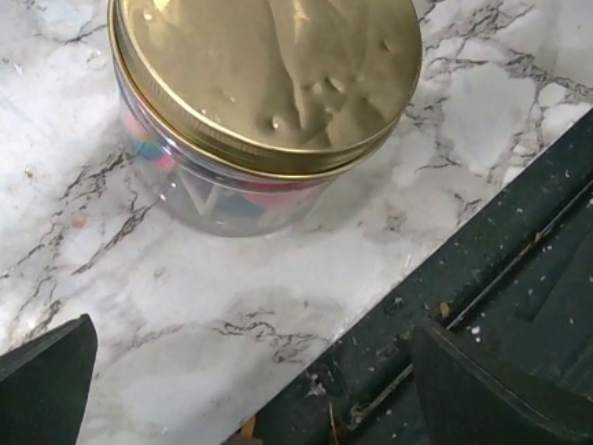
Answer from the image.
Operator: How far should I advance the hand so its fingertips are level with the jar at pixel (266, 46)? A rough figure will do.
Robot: 2 inches.
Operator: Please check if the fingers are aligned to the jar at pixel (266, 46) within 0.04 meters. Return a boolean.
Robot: False
